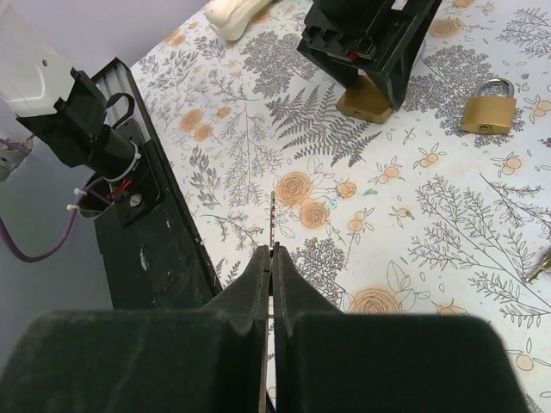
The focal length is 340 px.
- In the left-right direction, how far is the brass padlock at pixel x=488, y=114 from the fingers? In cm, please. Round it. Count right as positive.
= +18
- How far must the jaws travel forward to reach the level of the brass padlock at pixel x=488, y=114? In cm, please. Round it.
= 16
